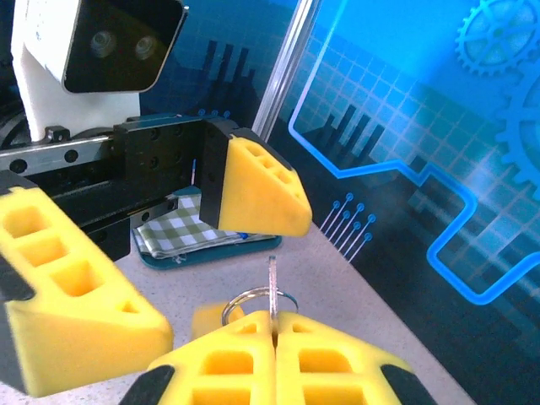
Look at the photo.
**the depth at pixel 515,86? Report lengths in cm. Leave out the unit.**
51.1

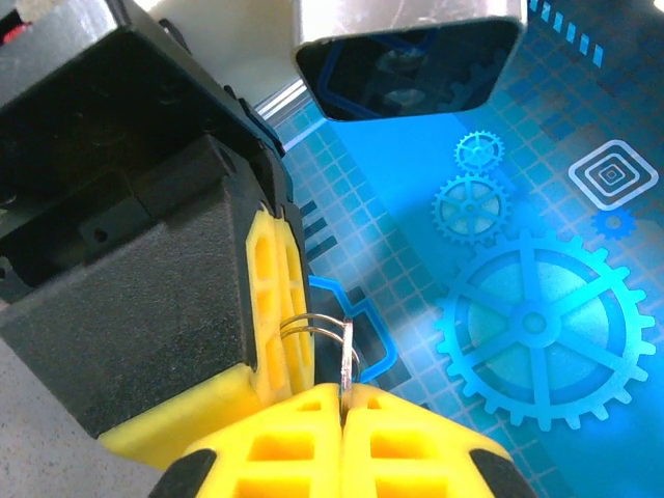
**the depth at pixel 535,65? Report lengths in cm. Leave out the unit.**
70.0

